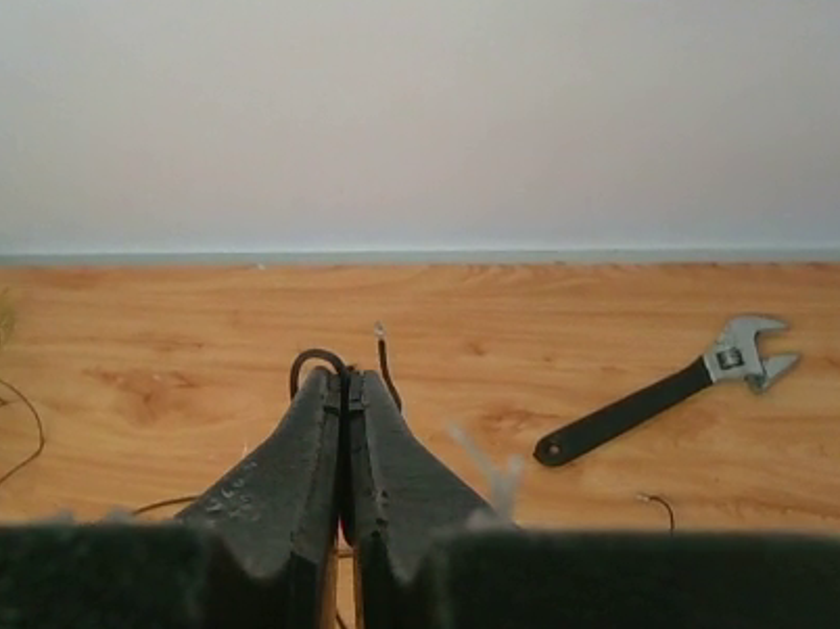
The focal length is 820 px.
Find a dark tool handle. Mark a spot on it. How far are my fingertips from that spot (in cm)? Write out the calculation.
Where the fingertips would meet: pixel (316, 388), depth ≈ 14.9 cm
Dark tool handle: pixel (558, 448), depth ≈ 55.2 cm
Ahead = object depth - fingertip depth = 55.2 - 14.9 = 40.3 cm
Right of the fingertips ≈ 14.7 cm
Down from the fingertips ≈ 9.4 cm
Total distance = √(ahead² + right² + down²) = √(40.3² + 14.7² + 9.4²) = 43.9 cm
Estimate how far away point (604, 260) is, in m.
0.652
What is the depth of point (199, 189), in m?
0.762
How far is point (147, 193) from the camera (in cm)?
78.7
